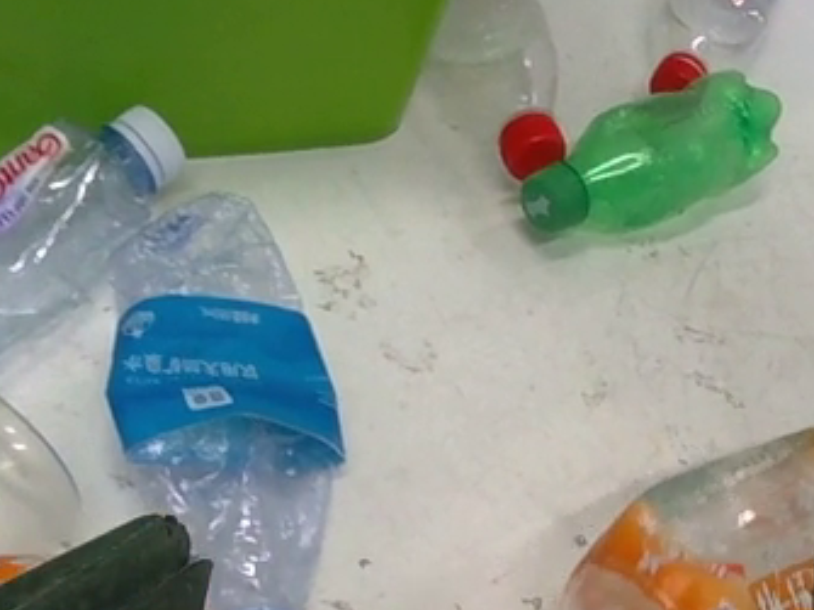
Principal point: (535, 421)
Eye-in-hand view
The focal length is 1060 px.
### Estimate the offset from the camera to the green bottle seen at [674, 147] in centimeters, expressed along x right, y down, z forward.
7.0, -13.8, 52.9

